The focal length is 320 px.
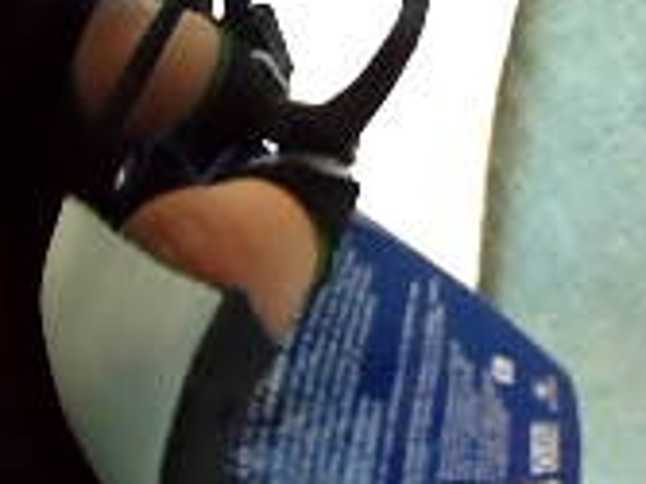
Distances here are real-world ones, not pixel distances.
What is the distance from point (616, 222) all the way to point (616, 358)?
0.066 m

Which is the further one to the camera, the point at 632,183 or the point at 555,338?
the point at 555,338

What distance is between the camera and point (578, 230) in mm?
94

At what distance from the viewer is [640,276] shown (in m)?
0.074

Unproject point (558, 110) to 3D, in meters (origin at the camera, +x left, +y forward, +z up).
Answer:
(-0.084, 0.090, 0.053)

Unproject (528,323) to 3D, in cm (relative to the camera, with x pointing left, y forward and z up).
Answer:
(-9.4, 12.8, -4.2)

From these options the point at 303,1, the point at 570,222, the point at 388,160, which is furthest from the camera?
the point at 303,1

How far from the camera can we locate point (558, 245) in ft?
0.340

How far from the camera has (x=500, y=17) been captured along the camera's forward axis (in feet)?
0.324

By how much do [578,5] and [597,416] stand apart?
0.202 meters

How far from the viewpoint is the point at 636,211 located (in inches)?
2.79

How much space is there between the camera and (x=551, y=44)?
0.087 metres

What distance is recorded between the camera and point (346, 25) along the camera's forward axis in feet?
0.636

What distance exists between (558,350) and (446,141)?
0.380ft

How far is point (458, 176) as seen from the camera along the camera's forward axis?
0.439 ft

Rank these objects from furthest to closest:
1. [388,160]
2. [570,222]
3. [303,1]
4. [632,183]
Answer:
[303,1]
[388,160]
[570,222]
[632,183]

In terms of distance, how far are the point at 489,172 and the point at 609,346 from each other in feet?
0.325

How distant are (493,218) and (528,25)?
3.58 inches

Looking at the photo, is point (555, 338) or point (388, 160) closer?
point (555, 338)

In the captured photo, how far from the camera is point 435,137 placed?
0.460 feet

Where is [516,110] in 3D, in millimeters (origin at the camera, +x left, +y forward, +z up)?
(-74, 107, 57)

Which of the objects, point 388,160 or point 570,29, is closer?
point 570,29
